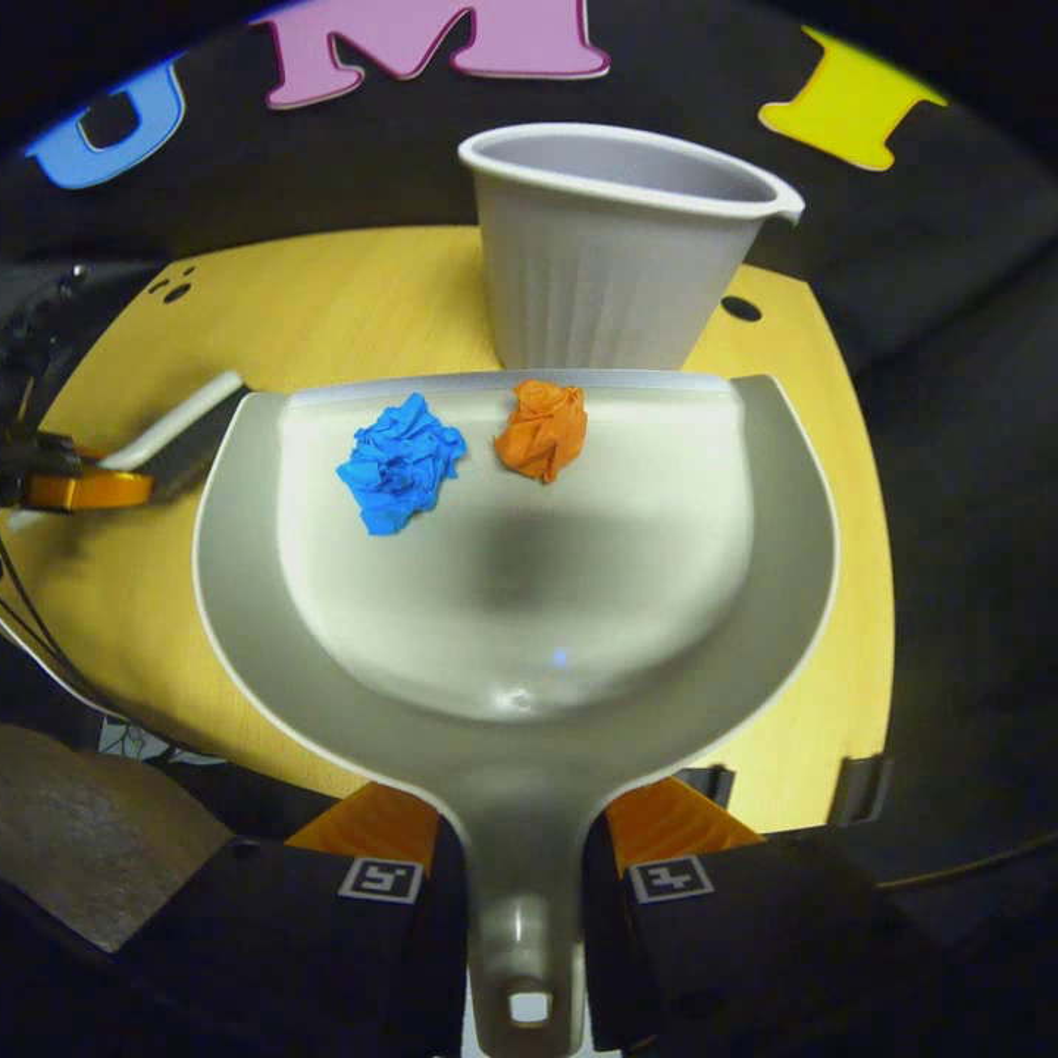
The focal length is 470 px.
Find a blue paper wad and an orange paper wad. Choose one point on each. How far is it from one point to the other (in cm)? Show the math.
Blue paper wad: pixel (398, 463), depth ≈ 16.8 cm
Orange paper wad: pixel (544, 429), depth ≈ 16.4 cm
Difference across the image ≈ 5.5 cm
Depth difference = 16.8 - 16.4 = 0.4 cm
Distance = √(difference across the image² + depth difference²) = √(5.5² + 0.4²) = 5.5 cm
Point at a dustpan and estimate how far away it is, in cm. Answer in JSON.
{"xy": [519, 647], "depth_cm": 15.5}
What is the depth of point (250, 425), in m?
0.159
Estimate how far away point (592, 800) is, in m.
0.098
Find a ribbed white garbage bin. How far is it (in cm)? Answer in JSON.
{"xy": [614, 250], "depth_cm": 19.5}
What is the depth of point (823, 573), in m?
0.122
